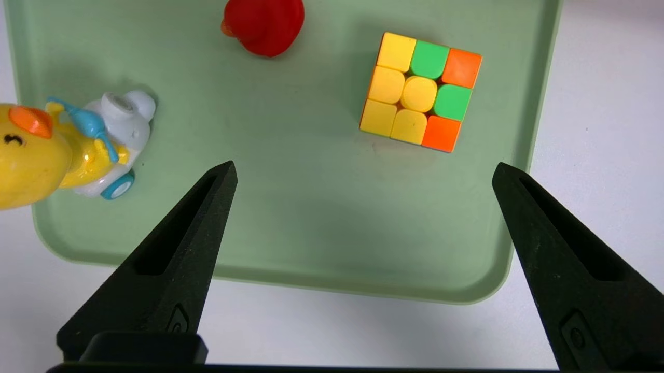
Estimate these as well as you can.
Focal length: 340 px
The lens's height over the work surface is 25.4 centimeters.
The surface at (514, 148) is 0.0 centimeters above the work surface.
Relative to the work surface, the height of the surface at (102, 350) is 20.9 centimeters.
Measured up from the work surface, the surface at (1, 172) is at 11.0 centimeters.
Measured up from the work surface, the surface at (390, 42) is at 5.8 centimeters.
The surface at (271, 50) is 1.9 centimeters above the work surface.
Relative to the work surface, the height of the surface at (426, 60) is 5.8 centimeters.
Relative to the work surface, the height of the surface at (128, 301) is 19.8 centimeters.
